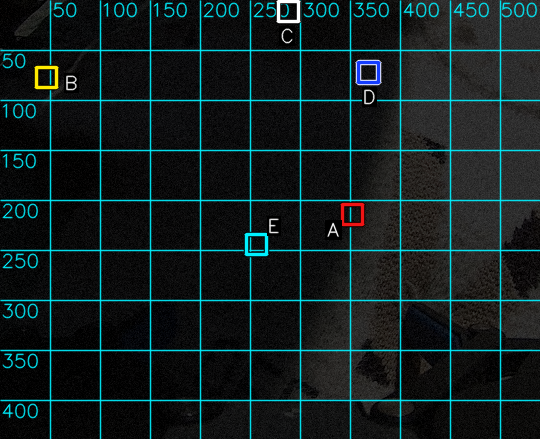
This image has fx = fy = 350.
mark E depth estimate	17 cm
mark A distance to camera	17 cm
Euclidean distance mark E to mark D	13 cm
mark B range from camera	36 cm
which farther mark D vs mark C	Mark C
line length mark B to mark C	32 cm
